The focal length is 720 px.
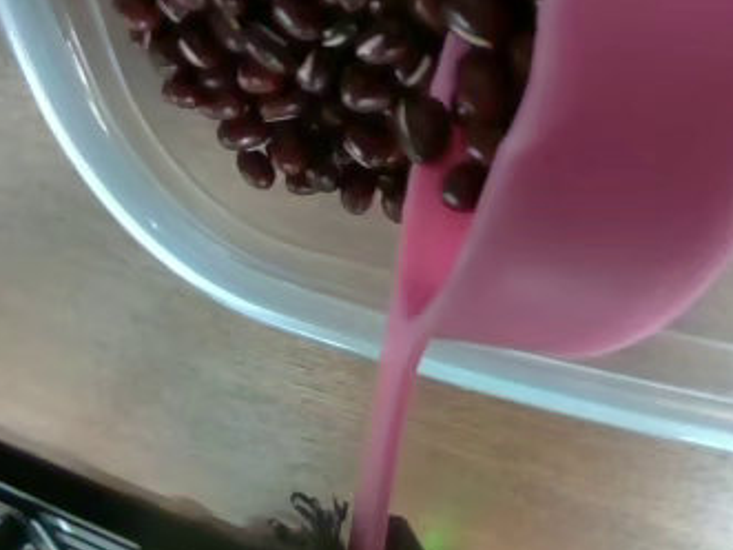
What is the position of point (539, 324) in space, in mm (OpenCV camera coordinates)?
(24, 7, 100)

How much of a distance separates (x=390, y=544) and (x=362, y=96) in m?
0.057

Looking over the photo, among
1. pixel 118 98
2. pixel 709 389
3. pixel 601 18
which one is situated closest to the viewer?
pixel 601 18

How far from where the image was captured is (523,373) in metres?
0.204

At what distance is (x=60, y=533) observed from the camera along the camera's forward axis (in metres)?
0.427

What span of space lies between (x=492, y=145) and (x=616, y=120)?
0.015m

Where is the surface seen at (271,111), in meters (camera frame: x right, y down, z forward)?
(-0.014, -0.024, 0.107)

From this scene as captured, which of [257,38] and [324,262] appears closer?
[257,38]

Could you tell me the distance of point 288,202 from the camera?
0.664 feet

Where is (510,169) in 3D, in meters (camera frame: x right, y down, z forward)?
(0.018, -0.013, 0.091)

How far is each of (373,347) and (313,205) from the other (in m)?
0.053

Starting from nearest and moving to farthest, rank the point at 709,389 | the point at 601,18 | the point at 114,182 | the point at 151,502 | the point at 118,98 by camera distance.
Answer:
the point at 601,18
the point at 709,389
the point at 118,98
the point at 114,182
the point at 151,502

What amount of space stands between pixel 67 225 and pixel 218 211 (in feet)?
0.253

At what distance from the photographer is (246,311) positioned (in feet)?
0.804

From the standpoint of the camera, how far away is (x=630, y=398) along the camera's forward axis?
0.629 ft

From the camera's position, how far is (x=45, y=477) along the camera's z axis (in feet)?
1.396

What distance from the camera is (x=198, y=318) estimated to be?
26.0cm

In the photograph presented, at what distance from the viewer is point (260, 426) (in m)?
0.290

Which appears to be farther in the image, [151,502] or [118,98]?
[151,502]

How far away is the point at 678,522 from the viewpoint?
21.3 centimetres

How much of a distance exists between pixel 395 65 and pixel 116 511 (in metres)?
0.376

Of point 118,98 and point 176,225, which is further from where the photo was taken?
point 176,225
